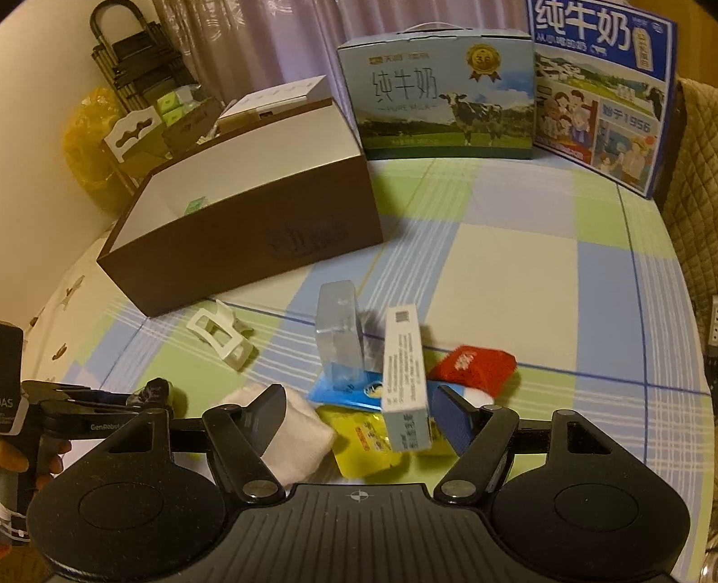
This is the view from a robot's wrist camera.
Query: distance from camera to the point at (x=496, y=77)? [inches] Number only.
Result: 14.6
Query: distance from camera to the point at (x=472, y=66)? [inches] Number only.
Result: 14.4
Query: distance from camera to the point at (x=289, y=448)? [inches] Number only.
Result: 8.2
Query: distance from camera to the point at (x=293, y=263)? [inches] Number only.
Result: 15.3
